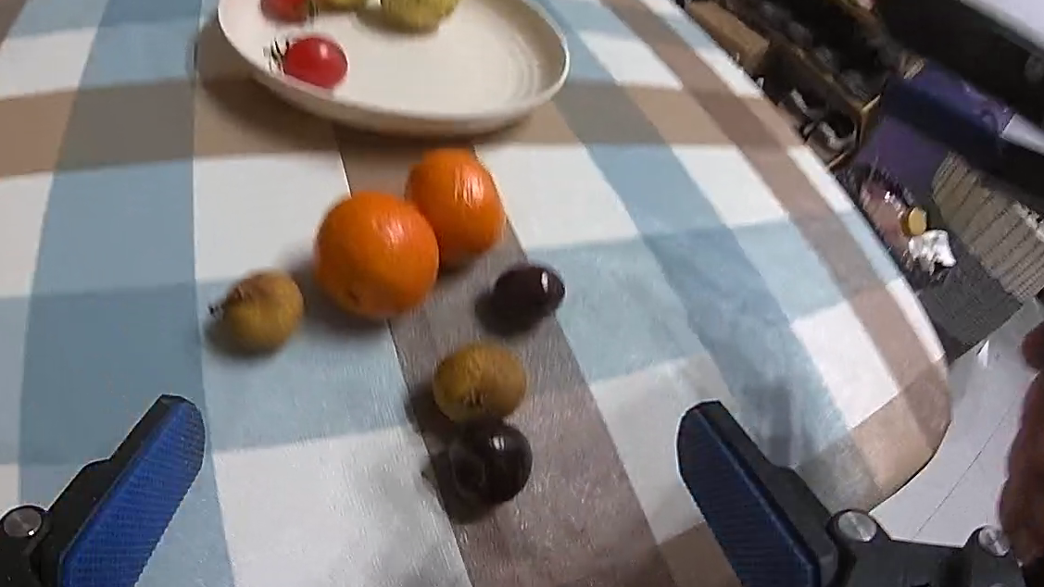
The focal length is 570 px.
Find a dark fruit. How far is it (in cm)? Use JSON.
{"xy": [492, 452], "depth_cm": 17.7}
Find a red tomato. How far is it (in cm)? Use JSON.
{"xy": [312, 59], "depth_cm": 29.4}
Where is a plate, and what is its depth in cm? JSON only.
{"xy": [492, 64], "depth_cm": 37.9}
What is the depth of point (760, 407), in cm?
24.4
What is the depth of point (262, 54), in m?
0.323
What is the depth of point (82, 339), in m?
0.191
